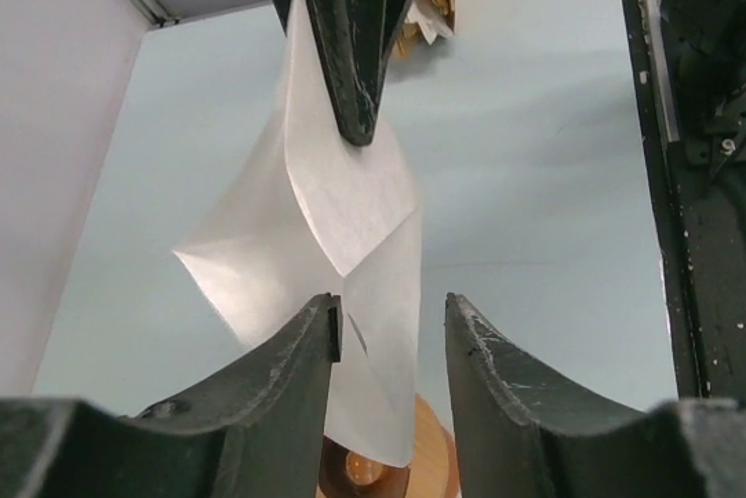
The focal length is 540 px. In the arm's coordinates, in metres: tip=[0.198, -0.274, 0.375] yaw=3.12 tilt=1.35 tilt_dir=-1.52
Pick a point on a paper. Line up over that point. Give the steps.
Paper: at (317, 217)
Spot straight below the gripper: (407, 325)
Gap right in the image ≈ -0.010 m
Gap up in the image ≈ 0.018 m
Image right, in the arm's axes = (cos(yaw), sin(yaw)) = (cos(3.12), sin(3.12)) = (-1.000, 0.022)
Image up, in the arm's axes = (-sin(yaw), cos(yaw)) = (-0.022, -1.000)
Move = gap right · image right + gap up · image up = -0.010 · (-1.000, 0.022) + 0.018 · (-0.022, -1.000) = (0.010, -0.018) m
New position = tip + move = (0.198, -0.274) + (0.010, -0.018) = (0.208, -0.292) m
Distance to move = √(0.010² + (-0.018)²) = 0.021 m
Lined up already (within 0.02 m)? 0.021 ≥ 0.02, so no
